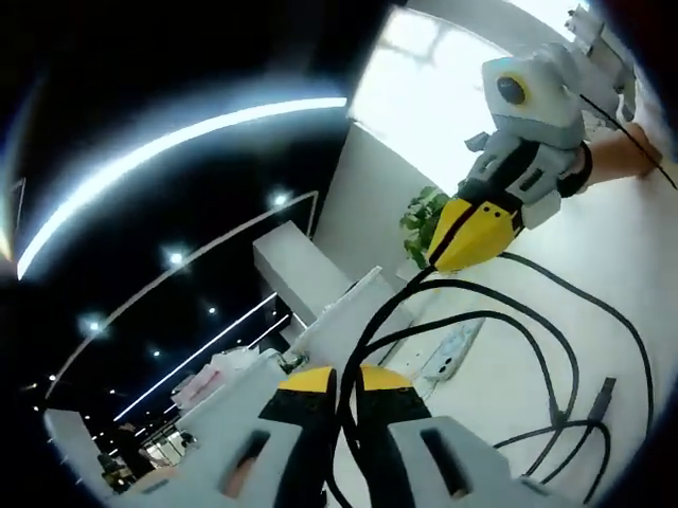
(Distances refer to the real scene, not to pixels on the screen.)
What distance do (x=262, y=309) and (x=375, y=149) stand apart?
4.391 meters

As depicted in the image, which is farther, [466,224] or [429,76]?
[429,76]

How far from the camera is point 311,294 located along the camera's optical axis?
9.640 feet

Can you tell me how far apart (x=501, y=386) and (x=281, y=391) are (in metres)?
0.243

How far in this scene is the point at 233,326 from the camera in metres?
4.549

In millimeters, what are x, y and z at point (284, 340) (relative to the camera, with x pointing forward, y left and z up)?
(4864, 1467, -1933)

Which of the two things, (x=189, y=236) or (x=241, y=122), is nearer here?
(x=241, y=122)

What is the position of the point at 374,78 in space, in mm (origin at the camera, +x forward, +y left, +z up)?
(2060, -335, 2180)

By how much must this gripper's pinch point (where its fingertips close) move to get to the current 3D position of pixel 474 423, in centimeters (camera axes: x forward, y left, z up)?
(3.7, -14.0, -12.8)

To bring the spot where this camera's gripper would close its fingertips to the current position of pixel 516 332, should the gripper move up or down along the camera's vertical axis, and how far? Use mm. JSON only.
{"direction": "down", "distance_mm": 51}

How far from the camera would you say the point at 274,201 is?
10.260 feet

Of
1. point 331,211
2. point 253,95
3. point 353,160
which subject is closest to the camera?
point 253,95

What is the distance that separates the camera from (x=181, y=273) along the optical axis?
2654 mm

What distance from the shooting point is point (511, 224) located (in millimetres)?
107

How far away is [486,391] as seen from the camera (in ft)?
0.628

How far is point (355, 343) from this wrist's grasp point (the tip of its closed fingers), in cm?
57.6

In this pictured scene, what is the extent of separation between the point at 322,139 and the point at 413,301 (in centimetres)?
262.7

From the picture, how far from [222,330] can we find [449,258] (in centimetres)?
549.0

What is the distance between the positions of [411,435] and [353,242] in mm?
3929

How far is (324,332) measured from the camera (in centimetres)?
63.4

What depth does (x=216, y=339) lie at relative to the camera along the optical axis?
4319 millimetres

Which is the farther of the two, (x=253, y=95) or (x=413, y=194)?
(x=413, y=194)

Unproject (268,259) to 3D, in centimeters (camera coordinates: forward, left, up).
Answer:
(301.8, 110.3, -2.6)

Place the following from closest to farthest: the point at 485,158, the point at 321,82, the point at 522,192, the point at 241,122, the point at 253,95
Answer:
the point at 522,192 < the point at 485,158 < the point at 241,122 < the point at 253,95 < the point at 321,82

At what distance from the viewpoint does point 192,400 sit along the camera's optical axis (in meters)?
0.479

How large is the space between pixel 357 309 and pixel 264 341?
4.907 m

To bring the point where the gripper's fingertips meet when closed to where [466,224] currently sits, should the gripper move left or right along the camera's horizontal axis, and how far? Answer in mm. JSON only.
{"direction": "right", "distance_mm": 76}
